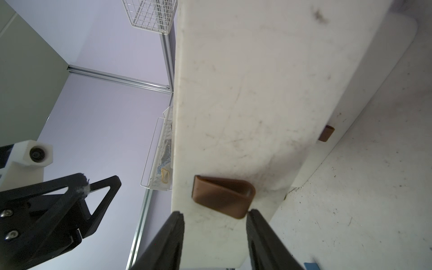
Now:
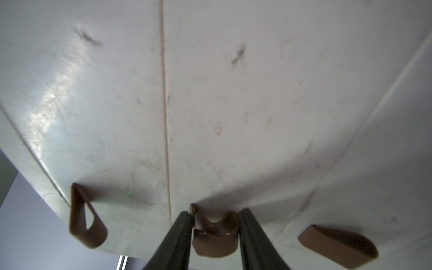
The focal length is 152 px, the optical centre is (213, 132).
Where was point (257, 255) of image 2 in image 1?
on the gripper
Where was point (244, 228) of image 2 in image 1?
on the gripper
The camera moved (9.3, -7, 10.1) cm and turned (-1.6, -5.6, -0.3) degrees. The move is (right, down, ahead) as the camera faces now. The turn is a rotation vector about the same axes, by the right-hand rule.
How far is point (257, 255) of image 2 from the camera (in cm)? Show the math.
Match in image 1: it moves with the camera, so can't triangulate
Estimated depth ≈ 6.1 cm
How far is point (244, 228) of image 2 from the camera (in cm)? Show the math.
Match in image 1: it moves with the camera, so can't triangulate
Estimated depth ≈ 7.8 cm
